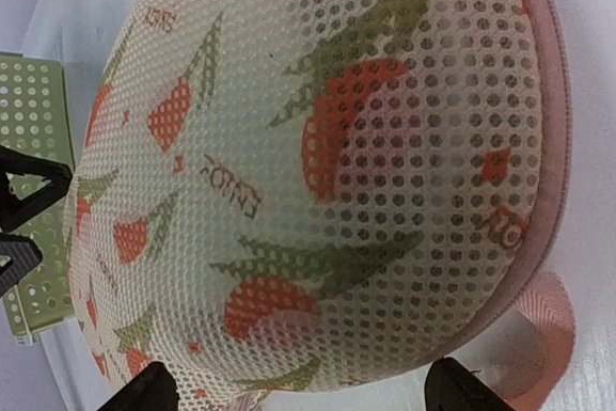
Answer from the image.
Input: How big is the gap between the gripper tips and the pale pink edging at [551, 155]? Reply in plain English.
Output: The gap from the gripper tips to the pale pink edging at [551, 155] is around 83 mm.
